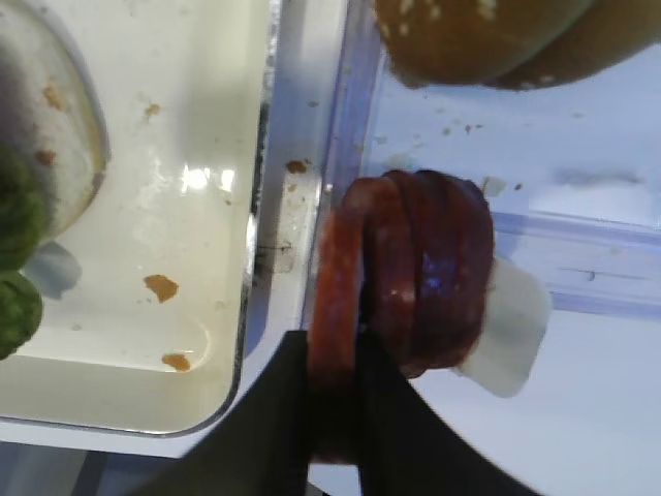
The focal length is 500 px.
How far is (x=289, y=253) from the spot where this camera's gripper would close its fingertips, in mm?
69

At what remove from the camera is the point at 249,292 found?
166 mm

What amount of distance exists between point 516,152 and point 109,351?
17.0 cm

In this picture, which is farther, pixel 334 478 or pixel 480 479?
pixel 334 478

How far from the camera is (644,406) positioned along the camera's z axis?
218 millimetres

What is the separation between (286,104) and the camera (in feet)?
0.55

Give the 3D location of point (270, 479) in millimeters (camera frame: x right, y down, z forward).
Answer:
(-8, 31, 64)

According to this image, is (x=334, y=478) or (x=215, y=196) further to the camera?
(x=334, y=478)

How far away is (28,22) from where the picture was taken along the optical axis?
0.474 ft

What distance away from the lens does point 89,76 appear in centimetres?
15.9

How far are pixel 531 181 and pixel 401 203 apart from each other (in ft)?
0.24

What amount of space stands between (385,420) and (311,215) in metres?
0.11

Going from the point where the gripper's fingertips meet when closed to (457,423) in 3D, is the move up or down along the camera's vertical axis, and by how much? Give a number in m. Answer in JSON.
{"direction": "down", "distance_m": 0.058}

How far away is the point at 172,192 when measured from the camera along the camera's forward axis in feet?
0.57

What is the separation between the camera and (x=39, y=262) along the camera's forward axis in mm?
183

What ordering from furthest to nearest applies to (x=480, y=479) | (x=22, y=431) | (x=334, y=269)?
(x=22, y=431) → (x=334, y=269) → (x=480, y=479)

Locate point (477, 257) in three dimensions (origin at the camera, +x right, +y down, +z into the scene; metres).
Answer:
(0.037, 0.007, 0.129)

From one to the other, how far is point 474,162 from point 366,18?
0.06 meters

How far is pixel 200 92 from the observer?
0.530 feet

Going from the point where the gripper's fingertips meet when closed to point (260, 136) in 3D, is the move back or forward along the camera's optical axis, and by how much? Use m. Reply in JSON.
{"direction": "forward", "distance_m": 0.023}

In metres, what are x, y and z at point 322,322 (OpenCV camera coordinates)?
(-0.002, 0.018, 0.099)

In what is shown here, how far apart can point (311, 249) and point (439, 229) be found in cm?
7.0

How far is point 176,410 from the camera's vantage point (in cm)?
19.0

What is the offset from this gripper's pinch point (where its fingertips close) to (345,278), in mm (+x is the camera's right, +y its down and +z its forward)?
(3, -16, -20)

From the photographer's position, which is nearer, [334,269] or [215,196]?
[334,269]

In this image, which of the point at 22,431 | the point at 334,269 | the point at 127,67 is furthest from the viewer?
the point at 22,431

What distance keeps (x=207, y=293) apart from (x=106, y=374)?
0.05 metres
